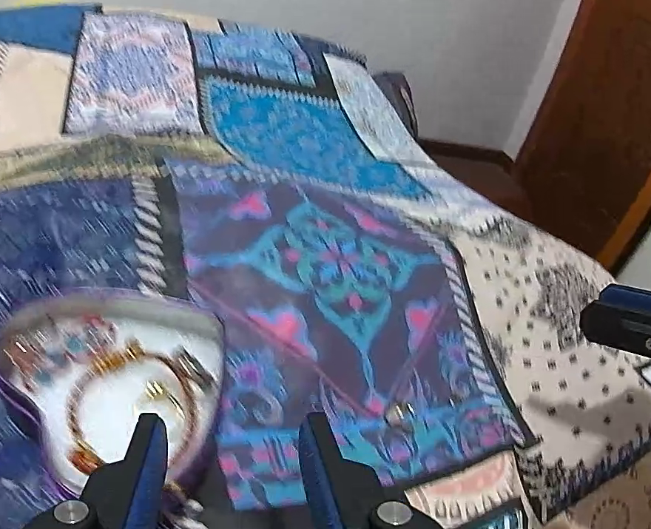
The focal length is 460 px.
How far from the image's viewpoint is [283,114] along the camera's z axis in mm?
602

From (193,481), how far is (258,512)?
0.030 metres

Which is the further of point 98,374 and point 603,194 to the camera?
point 603,194

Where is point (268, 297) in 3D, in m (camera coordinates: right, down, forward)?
(-0.031, 0.018, 0.241)

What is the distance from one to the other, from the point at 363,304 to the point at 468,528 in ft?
0.448

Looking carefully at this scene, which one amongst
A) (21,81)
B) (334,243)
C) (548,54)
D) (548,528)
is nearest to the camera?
(548,528)

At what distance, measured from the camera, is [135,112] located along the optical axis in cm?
49.0

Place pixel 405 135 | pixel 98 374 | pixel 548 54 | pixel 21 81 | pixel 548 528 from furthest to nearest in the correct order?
1. pixel 548 54
2. pixel 405 135
3. pixel 21 81
4. pixel 548 528
5. pixel 98 374

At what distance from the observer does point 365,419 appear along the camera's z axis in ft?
0.739

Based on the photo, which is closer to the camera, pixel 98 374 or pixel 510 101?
pixel 98 374

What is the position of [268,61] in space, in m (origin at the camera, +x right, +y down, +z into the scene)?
(-0.077, -0.319, 0.659)

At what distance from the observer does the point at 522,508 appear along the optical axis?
211 millimetres

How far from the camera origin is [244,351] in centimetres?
22.1

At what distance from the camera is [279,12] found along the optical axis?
1.323m

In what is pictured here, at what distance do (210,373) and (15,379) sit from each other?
8.0 centimetres

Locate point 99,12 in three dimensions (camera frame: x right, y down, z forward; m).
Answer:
(-0.334, -0.419, 0.583)

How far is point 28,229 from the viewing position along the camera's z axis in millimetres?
208

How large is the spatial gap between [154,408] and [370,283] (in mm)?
153

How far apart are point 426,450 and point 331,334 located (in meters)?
0.081

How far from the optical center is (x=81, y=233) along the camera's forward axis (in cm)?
22.2

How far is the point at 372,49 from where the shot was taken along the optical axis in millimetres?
1550

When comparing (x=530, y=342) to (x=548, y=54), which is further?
(x=548, y=54)

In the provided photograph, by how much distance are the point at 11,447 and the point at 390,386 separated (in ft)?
0.635
